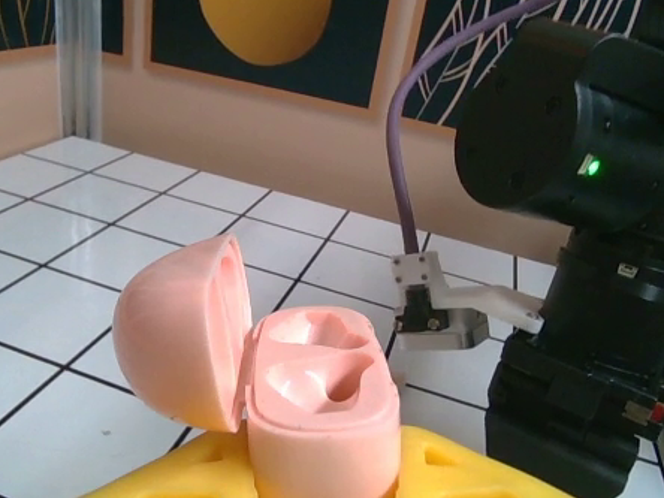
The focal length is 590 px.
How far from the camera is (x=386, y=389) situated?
77 millimetres

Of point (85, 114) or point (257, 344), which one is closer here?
point (257, 344)

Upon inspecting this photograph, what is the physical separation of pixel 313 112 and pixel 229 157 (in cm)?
13.8

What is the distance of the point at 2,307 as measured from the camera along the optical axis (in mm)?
438

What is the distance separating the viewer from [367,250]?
634 millimetres

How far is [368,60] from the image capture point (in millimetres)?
717

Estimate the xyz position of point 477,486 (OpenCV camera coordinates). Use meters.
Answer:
(0.017, 0.028, 0.069)

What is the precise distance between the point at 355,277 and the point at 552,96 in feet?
1.26

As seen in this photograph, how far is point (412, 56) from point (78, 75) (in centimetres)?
45.9

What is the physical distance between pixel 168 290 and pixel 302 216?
2.004 feet

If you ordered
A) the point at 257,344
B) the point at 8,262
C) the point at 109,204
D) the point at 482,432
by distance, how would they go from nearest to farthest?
the point at 257,344, the point at 482,432, the point at 8,262, the point at 109,204

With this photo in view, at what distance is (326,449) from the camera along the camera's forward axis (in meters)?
0.07

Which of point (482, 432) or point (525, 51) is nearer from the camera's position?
point (525, 51)

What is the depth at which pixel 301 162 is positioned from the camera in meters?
0.79

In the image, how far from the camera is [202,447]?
7.8 centimetres

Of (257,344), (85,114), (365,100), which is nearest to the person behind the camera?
(257,344)

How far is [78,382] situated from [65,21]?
1.918 feet

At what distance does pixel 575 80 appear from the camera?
196 millimetres

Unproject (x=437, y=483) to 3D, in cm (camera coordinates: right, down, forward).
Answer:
(1.2, 2.8, 7.0)

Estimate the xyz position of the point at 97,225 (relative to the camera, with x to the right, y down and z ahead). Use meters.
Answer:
(-0.233, -0.024, 0.579)

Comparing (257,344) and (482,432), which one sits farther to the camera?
(482,432)

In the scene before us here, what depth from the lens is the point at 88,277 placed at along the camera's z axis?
495mm
